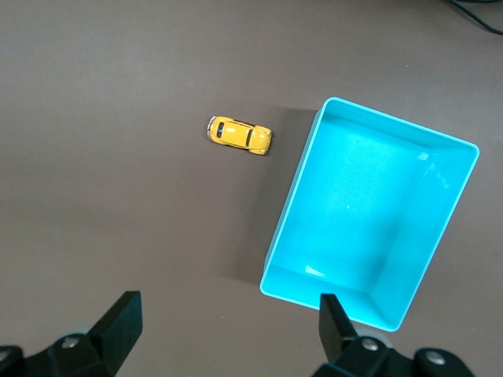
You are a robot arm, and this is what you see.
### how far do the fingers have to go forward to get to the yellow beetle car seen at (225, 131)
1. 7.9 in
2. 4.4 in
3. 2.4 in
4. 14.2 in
4

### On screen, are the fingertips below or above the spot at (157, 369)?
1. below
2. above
2

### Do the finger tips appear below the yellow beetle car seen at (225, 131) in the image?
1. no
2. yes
2

